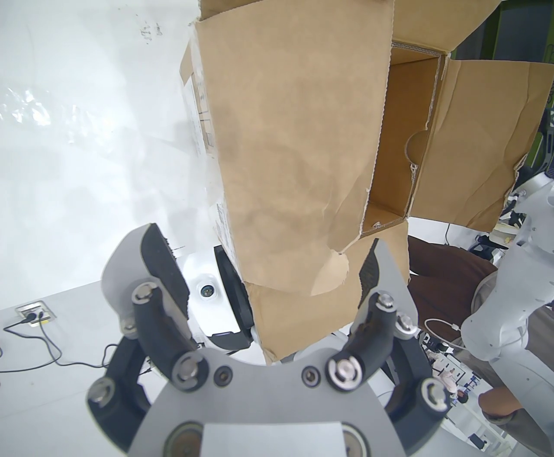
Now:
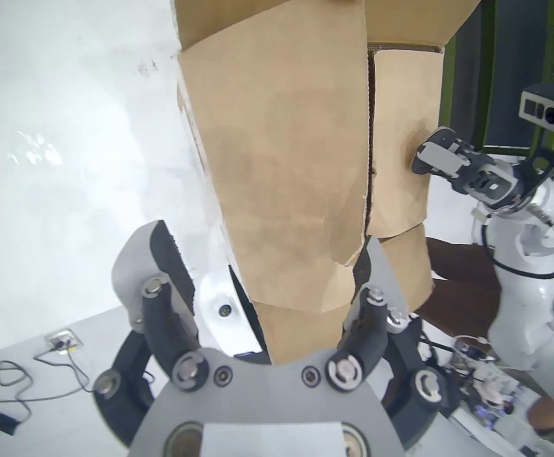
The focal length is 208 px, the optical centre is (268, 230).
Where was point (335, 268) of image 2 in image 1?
[330, 255]
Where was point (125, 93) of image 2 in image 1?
[123, 55]
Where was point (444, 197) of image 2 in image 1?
hidden
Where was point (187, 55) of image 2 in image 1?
[207, 24]
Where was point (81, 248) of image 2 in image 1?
[64, 217]
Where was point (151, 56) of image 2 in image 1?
[155, 18]
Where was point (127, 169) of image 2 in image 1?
[118, 137]
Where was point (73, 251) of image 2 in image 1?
[55, 220]
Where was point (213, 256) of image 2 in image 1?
[203, 236]
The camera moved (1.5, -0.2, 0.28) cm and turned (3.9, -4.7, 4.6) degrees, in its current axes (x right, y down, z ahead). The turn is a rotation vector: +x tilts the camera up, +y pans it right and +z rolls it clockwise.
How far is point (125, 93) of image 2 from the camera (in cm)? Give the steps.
Same point in image 1: (123, 55)
Lens distortion: too large to triangulate
Depth ≈ 25.1 cm
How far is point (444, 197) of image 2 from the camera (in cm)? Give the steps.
Same point in image 1: hidden, so can't triangulate
Depth ≈ 172.3 cm
